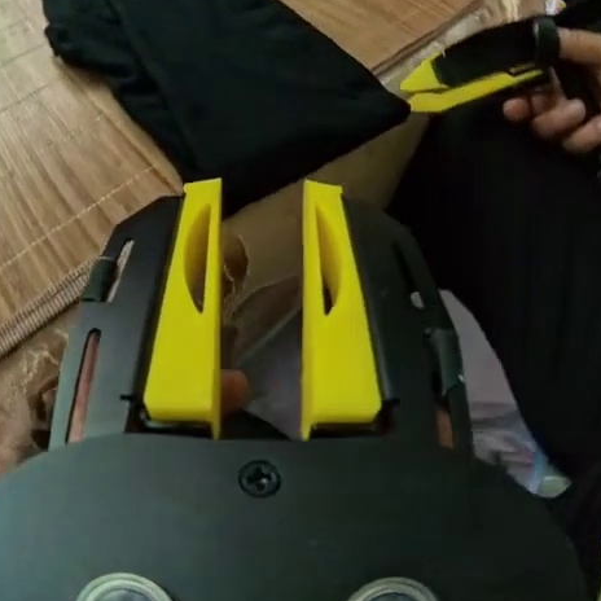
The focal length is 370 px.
**Question:** Depth check: is the spot at (338,421) in front of the spot at (114,110) from the camera's point of view? Return a boolean.
**Answer:** True

**Question:** Range to the spot at (231,149), in millimeters? A rough figure will do. Digits only.
**Answer:** 225

**Question:** is the spot at (494,126) further away than 180 millimeters from cam
Return a boolean.
**Answer:** True

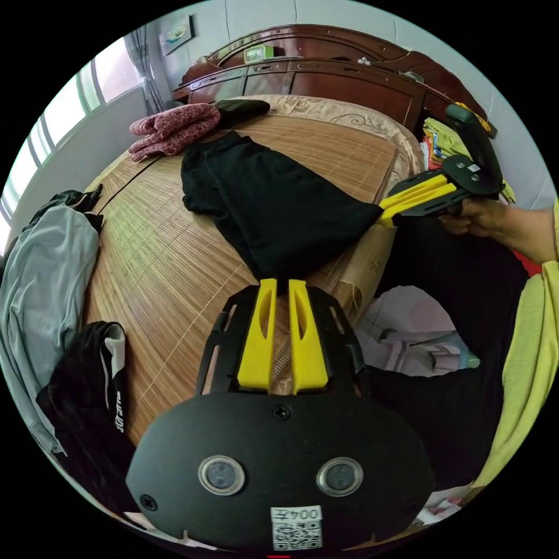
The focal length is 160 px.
**Question:** Depth check: is the spot at (407,304) in front of the spot at (373,192) from the camera's point of view? Return a boolean.
**Answer:** False

**Question:** Range to the spot at (224,193), in millimeters? A rough figure will do. Digits only.
**Answer:** 258

**Question:** is the spot at (253,375) further away than 100 millimeters from cam
Return a boolean.
**Answer:** False

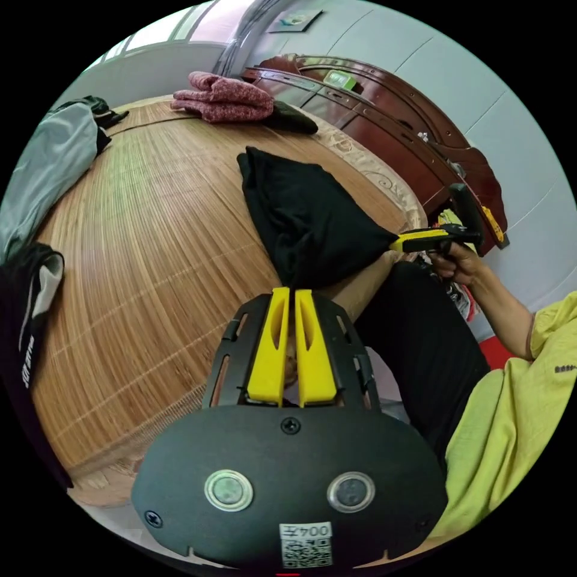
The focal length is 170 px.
**Question:** Depth check: is the spot at (393,202) in front of the spot at (288,194) from the camera's point of view? Return a boolean.
**Answer:** False

**Question:** Range to the spot at (397,193), in millimeters? A rough figure will do. Digits only.
**Answer:** 582

**Question:** is the spot at (355,163) further away than 270 millimeters from cam
Return a boolean.
**Answer:** True

